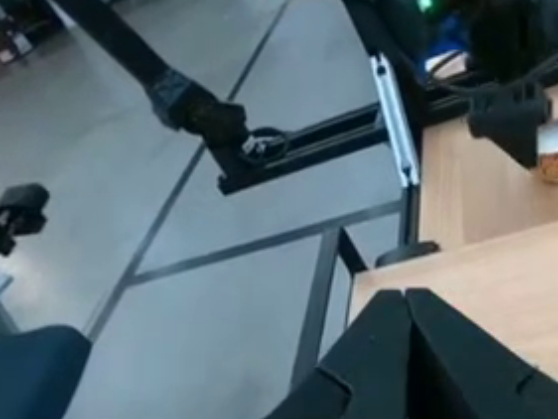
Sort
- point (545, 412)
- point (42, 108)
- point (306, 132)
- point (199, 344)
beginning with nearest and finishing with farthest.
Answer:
point (545, 412)
point (306, 132)
point (199, 344)
point (42, 108)

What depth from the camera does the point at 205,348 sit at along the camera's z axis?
206.2 centimetres

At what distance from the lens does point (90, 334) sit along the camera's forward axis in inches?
97.09

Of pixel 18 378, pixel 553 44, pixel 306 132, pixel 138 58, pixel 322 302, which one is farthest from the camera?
pixel 18 378

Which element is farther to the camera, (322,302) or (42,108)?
(42,108)

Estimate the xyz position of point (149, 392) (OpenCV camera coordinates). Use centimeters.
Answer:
(-39.0, 56.0, 201.7)

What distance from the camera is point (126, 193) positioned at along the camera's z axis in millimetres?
3375

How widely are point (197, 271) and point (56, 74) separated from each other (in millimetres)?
3725

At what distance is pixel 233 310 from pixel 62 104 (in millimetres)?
3810

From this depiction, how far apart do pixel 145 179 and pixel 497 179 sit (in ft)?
9.639

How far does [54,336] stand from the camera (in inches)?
55.78

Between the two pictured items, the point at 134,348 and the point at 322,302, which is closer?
the point at 322,302

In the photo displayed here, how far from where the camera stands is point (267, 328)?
6.500ft

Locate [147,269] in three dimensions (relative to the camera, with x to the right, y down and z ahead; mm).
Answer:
(-518, 239, 2643)

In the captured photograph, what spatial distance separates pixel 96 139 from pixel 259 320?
106.11 inches

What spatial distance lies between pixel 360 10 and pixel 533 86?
0.275 m

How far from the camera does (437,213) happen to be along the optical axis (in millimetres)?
613

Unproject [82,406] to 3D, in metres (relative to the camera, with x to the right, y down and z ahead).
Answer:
(-0.627, 0.633, 2.134)

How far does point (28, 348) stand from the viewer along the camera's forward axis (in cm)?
142.8

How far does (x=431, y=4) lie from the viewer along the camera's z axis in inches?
16.26

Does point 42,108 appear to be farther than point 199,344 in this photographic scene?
Yes

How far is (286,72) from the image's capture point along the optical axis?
3632 millimetres

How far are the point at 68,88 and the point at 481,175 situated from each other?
5284 mm
